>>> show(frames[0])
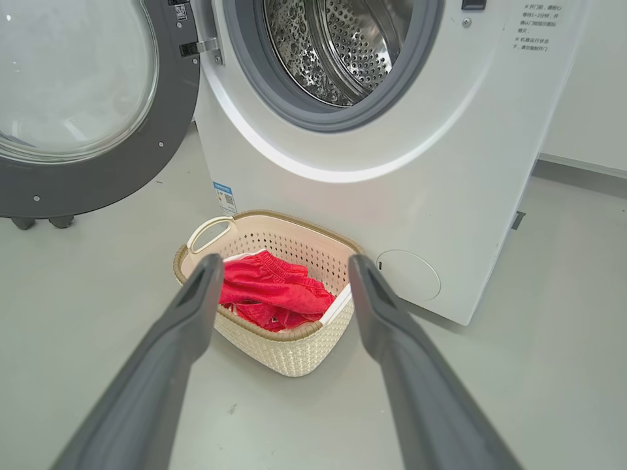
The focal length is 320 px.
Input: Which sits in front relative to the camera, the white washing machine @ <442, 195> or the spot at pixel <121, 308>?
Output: the white washing machine @ <442, 195>
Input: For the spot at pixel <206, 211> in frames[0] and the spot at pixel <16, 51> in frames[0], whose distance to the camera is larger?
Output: the spot at pixel <206, 211> in frames[0]
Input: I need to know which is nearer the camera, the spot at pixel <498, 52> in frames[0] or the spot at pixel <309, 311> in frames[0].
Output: the spot at pixel <498, 52> in frames[0]
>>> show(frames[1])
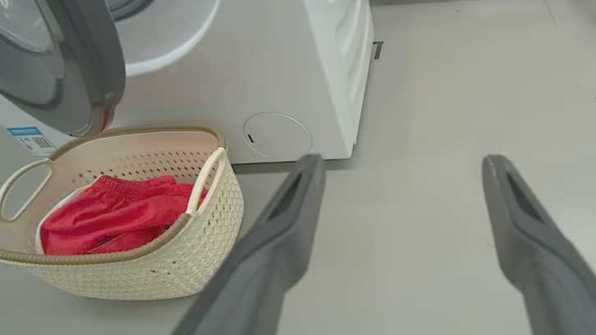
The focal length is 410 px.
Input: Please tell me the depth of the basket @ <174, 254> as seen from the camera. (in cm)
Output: 51.1 centimetres
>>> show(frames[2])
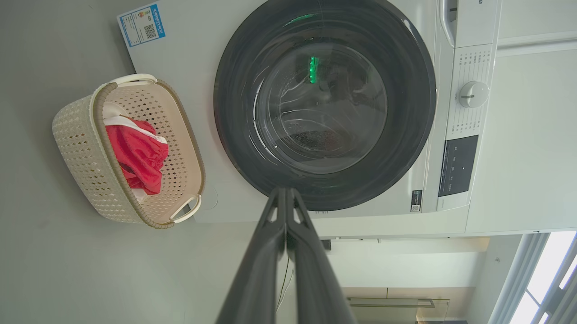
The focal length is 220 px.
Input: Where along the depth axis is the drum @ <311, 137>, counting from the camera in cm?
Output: 53.5 centimetres
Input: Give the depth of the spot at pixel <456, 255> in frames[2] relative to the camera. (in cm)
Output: 250.4 centimetres
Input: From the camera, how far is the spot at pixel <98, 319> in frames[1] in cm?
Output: 60.6 centimetres
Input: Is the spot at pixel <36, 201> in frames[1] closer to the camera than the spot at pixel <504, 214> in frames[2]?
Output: yes
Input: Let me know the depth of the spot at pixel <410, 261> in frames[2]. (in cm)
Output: 266.0 centimetres
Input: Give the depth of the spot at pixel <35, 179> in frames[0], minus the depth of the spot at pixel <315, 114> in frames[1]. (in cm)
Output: -22.6 centimetres
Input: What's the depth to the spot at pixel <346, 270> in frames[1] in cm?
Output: 54.7 centimetres
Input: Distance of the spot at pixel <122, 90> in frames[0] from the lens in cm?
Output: 42.3 centimetres
